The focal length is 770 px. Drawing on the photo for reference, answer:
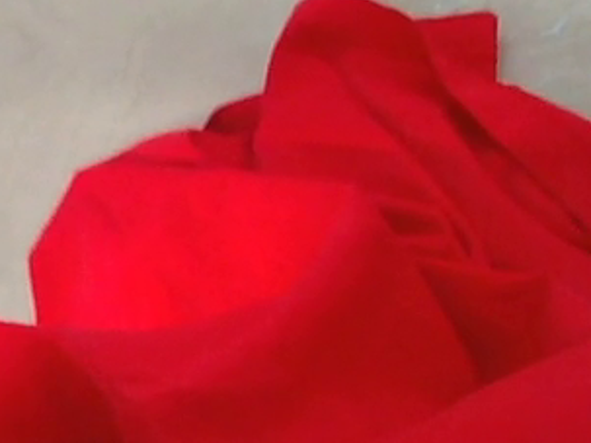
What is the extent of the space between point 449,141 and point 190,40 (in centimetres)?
18.8

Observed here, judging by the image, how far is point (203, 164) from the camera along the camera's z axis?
0.320 metres

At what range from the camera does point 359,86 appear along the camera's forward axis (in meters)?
0.339

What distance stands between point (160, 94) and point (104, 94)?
0.043 meters

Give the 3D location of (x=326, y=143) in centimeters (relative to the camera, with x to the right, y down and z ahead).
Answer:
(1.2, -3.2, 31.8)

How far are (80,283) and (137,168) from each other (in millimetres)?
56

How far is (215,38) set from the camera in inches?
16.46

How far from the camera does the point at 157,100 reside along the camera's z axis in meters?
0.422

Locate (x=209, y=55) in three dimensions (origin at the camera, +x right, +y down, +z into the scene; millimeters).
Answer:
(-47, -89, 416)

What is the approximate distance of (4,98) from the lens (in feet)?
1.591

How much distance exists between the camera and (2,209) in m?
0.448

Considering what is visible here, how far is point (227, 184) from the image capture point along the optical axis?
303 millimetres

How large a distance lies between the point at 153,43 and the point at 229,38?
5.3 cm

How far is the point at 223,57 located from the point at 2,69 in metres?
0.179

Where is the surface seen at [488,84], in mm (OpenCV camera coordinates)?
(74, -53, 309)

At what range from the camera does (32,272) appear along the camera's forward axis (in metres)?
0.346

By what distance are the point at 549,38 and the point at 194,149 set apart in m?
0.154

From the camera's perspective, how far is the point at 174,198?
31.2 centimetres
